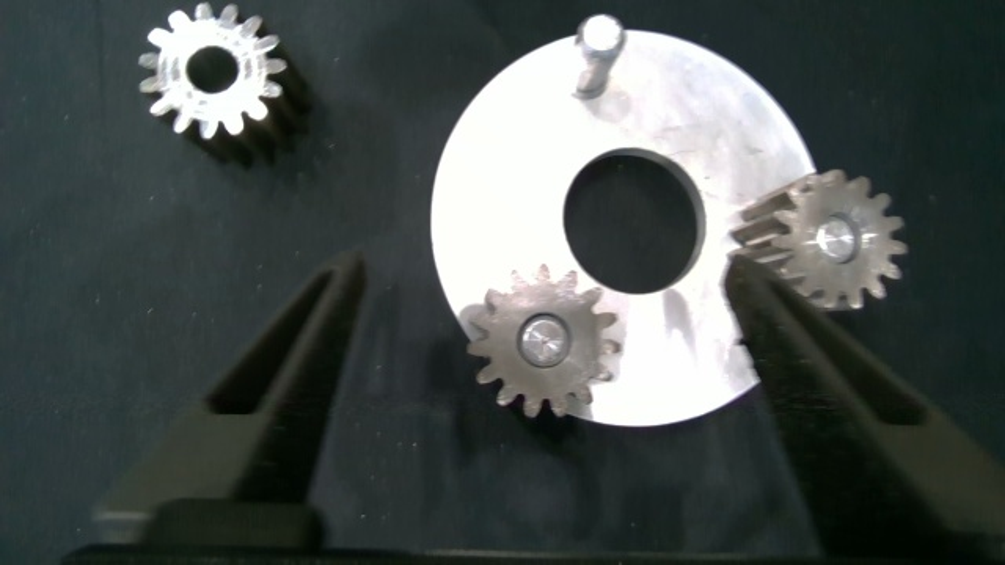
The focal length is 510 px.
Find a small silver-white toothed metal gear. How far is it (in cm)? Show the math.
Pixel: (542, 344)
Endpoints: (511, 403), (575, 288)
Size in the image = √((575 − 511)² + (403 − 288)²) = 132 px
Actual size ≈ 3.9 cm
Depth = focal length × actual size ÷ size in the image = 510 × 3.9 ÷ 132 = 15.1 cm
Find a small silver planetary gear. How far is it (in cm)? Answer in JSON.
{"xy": [228, 88], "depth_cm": 15.8}
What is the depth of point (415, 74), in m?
0.177
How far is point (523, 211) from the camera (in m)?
0.168
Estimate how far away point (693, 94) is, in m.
0.175
